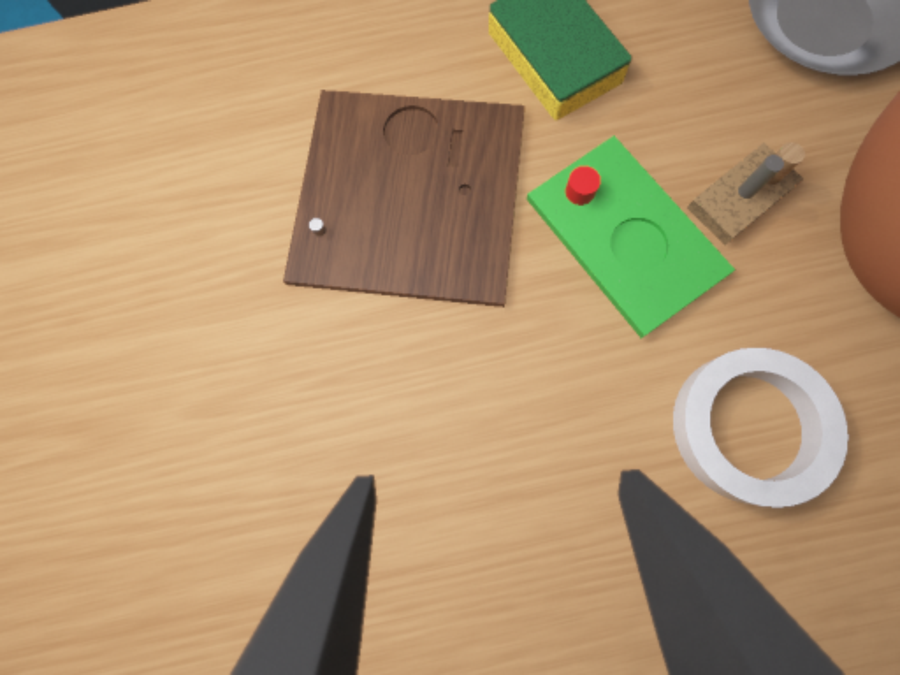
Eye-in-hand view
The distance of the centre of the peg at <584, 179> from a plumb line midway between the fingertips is 236mm.
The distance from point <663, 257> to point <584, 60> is 174mm.
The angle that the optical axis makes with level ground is 76°.
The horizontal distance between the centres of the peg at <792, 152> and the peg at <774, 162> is 24mm.
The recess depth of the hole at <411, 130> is 5mm.
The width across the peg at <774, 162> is 13mm.
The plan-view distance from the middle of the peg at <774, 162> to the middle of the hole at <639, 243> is 95mm.
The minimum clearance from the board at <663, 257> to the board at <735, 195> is 10mm.
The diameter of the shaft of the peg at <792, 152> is 17mm.
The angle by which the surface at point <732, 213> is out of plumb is 90°.
